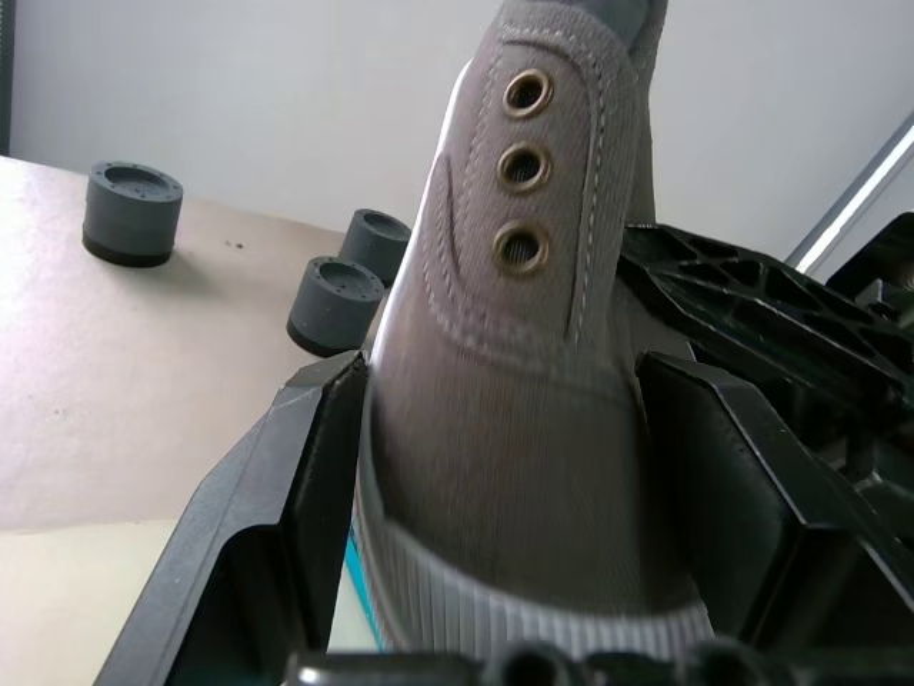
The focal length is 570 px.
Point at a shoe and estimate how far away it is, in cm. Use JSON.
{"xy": [511, 515], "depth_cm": 8.2}
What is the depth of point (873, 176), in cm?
84.9
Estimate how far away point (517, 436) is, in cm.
8.3
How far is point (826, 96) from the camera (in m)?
0.787
